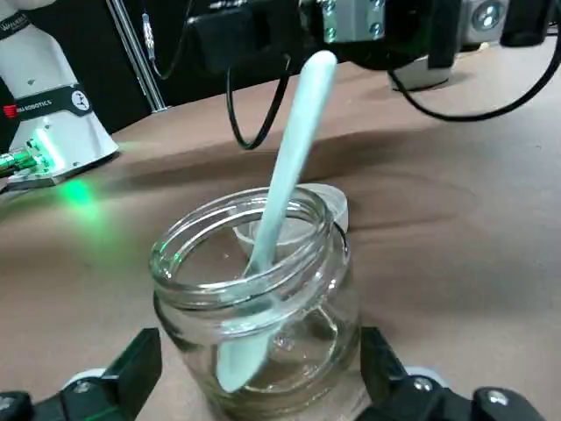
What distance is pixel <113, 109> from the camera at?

1129 millimeters

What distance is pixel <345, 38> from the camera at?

208 millimeters

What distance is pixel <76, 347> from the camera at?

208 millimeters

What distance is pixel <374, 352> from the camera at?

118 millimeters

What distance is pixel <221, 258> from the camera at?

165 millimeters

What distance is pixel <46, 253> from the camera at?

353 millimeters

